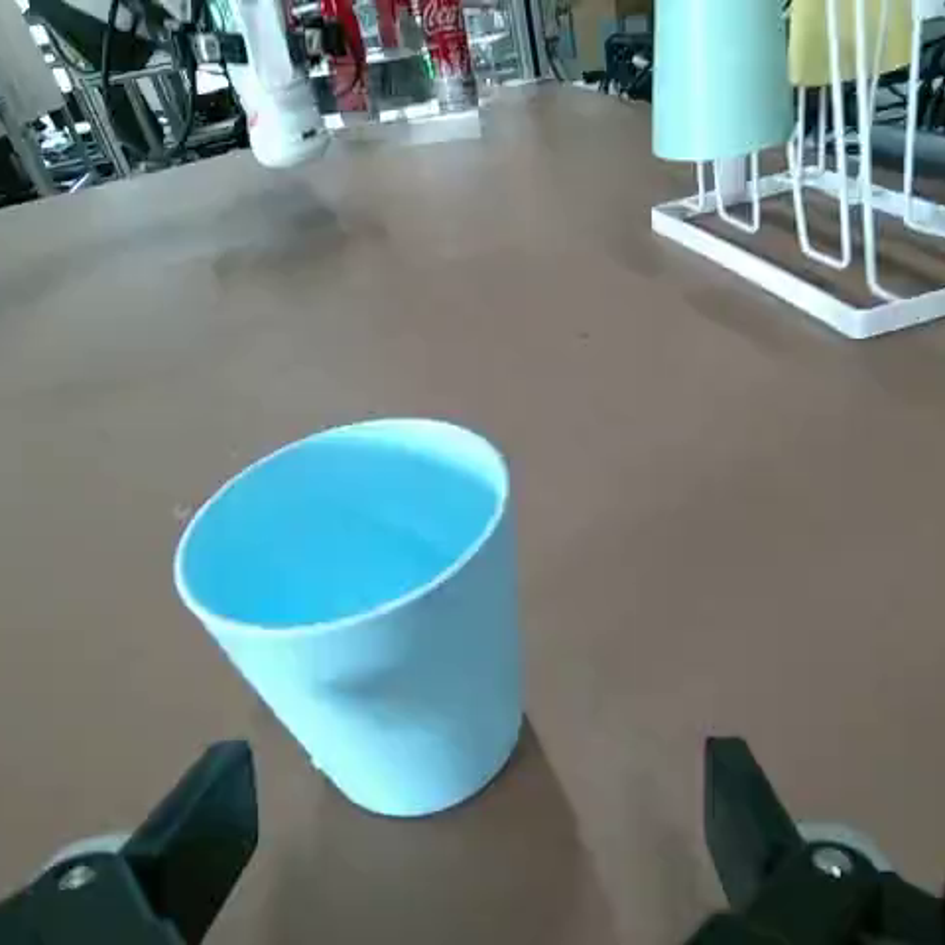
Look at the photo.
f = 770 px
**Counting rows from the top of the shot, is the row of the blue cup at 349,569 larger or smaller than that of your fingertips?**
smaller

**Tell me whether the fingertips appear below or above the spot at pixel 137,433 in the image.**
below

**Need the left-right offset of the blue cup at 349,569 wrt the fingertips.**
left: 4.2 centimeters

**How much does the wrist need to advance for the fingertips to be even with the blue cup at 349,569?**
6.4 centimeters

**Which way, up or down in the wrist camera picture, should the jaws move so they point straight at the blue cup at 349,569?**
up

